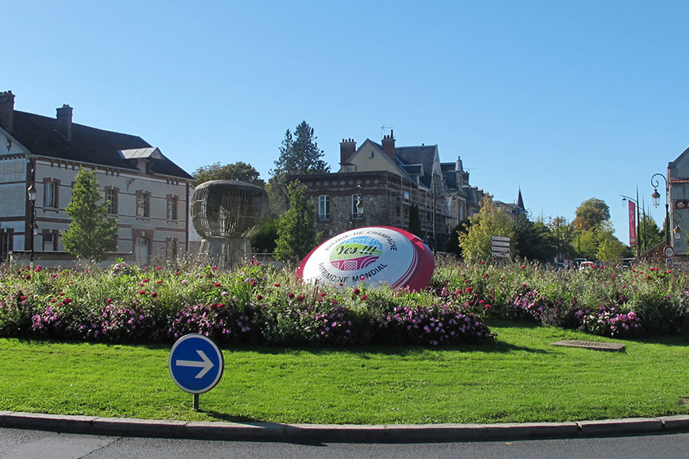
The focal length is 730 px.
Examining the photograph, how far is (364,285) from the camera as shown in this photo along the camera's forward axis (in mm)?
14136

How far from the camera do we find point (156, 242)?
177ft

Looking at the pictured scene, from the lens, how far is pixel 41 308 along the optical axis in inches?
512

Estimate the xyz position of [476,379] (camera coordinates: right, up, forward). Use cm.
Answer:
(176, -200, 970)

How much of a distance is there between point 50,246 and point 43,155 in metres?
5.78

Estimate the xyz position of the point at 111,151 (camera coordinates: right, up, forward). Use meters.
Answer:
(-16.80, 5.59, 52.66)

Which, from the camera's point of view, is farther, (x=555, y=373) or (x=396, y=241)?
(x=396, y=241)

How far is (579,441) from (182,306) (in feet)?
23.4

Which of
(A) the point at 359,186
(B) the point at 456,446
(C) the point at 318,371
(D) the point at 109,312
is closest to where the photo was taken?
(B) the point at 456,446

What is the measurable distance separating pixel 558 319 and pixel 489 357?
13.5 feet

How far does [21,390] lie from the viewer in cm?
898

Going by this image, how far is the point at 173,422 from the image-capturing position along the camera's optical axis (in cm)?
768

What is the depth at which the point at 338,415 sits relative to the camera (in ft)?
26.0

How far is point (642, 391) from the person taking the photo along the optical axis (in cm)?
918

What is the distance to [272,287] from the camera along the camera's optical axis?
12.9 metres

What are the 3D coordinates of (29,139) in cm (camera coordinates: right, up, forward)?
(-2000, 572, 4641)

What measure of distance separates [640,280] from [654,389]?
707 cm

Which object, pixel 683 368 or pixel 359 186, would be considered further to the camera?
pixel 359 186

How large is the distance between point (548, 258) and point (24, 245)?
5031 cm

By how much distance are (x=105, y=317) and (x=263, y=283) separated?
2.81 metres

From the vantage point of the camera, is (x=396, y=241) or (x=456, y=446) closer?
(x=456, y=446)

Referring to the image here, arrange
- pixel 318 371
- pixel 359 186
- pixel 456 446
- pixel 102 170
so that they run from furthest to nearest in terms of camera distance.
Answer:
pixel 359 186
pixel 102 170
pixel 318 371
pixel 456 446

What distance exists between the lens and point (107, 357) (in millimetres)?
10966
